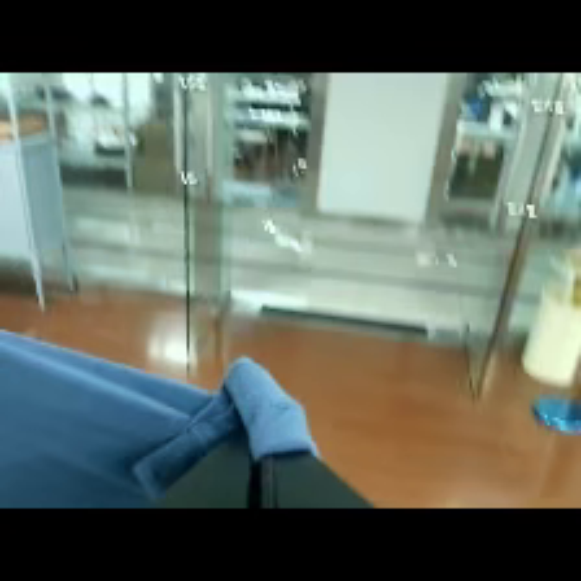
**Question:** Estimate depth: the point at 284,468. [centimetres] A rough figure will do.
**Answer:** about 15cm

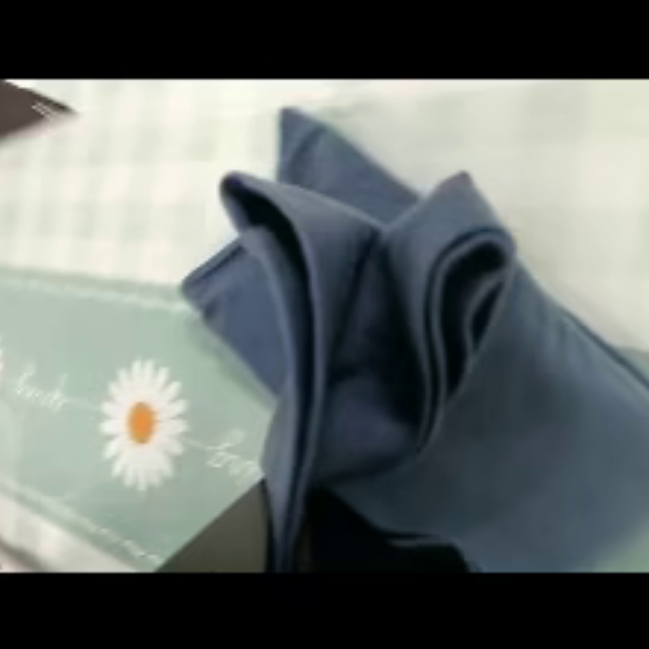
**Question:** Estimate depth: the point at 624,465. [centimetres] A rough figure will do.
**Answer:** about 37cm

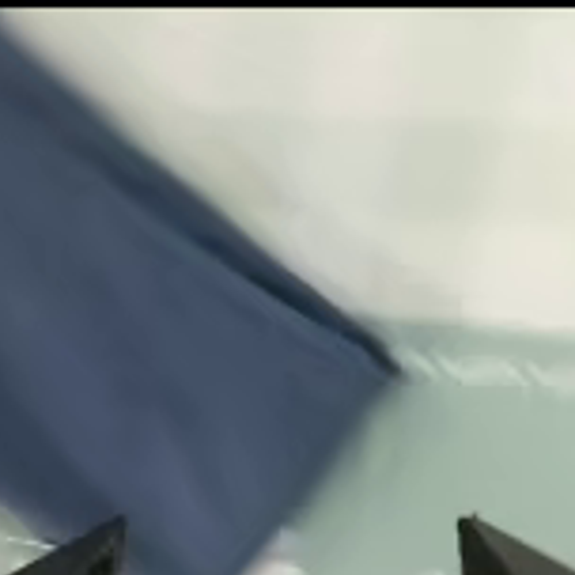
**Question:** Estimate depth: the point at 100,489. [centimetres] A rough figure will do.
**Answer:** about 43cm

